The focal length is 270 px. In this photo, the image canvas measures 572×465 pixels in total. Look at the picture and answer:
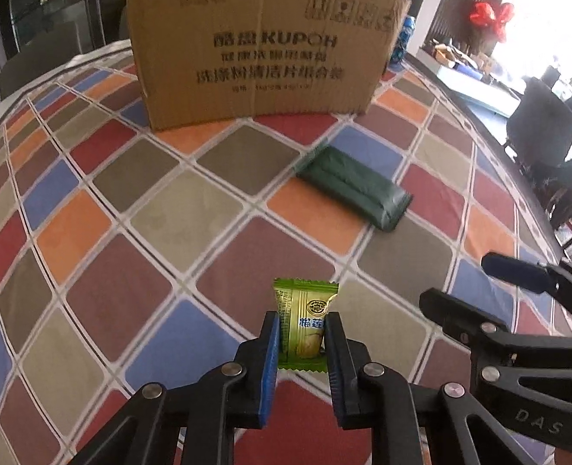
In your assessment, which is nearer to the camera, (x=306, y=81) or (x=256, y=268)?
(x=256, y=268)

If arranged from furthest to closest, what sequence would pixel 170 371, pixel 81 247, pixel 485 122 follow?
pixel 485 122
pixel 81 247
pixel 170 371

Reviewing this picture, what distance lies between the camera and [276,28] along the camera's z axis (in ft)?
0.543

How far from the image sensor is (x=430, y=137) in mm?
271

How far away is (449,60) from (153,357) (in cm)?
249.0

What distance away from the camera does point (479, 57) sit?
1599mm

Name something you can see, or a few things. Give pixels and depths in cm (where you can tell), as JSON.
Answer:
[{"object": "small light-green snack packet", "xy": [305, 317], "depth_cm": 11.4}, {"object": "cardboard box", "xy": [262, 49], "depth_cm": 18.2}, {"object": "dark chair", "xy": [543, 123]}, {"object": "dark green snack pack", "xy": [355, 183], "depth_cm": 19.5}]

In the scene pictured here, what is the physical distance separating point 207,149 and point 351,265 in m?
0.154

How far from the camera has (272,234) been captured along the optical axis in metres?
0.179

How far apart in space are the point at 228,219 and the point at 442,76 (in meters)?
2.421

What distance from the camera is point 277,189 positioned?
200 mm

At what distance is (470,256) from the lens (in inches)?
7.33

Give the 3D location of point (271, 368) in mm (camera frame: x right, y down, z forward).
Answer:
(-5, 45, 80)

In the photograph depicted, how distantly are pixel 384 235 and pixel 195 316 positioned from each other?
0.464ft

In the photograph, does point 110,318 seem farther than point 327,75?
No

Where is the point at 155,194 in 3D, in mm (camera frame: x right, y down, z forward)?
(-102, -31, 189)

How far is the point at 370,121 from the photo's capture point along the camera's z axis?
0.268m

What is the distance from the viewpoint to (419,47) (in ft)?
5.827
